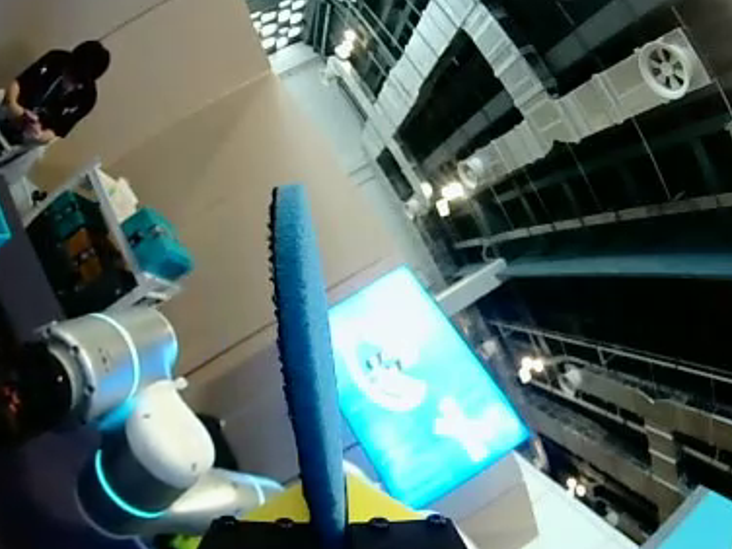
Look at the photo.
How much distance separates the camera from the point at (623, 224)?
Around 4.22 m
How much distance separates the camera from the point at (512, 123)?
Around 4.77 m
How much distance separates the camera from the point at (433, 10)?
Around 4.09 m
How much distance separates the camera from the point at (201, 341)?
Around 2.18 m
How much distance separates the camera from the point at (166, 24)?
Around 1.85 m
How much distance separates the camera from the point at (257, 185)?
Around 2.36 m
